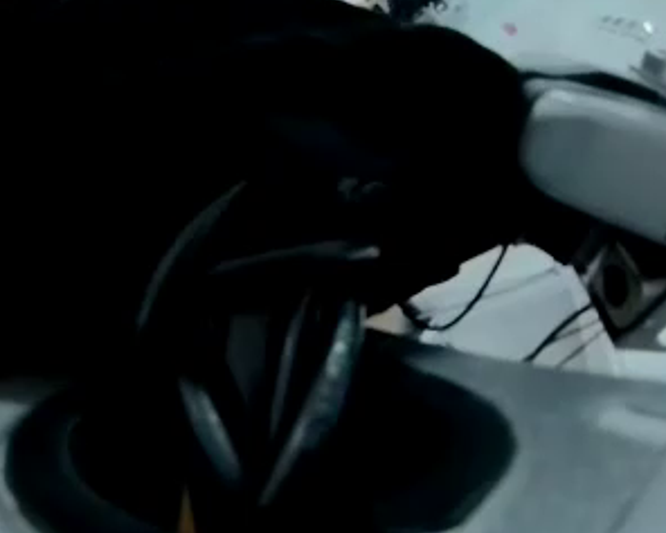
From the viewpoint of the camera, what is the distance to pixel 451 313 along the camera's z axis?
165.1 centimetres

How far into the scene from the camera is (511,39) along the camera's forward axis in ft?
5.836

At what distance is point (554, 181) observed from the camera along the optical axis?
0.076m

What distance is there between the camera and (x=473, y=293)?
61.53 inches

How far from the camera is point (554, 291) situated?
1.392 metres
